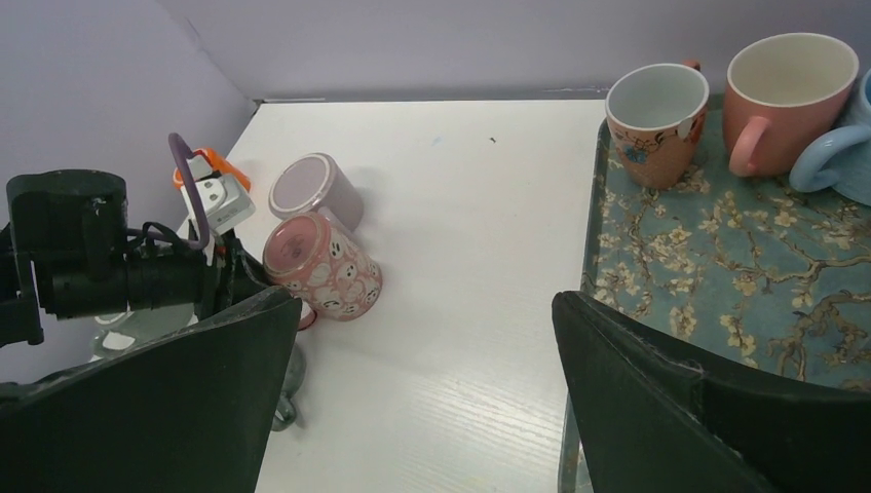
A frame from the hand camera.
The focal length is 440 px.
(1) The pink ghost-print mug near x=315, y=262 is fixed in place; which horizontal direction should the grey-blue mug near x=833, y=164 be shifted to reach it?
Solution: left
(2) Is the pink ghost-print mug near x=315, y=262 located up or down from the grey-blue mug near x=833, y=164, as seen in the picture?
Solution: down
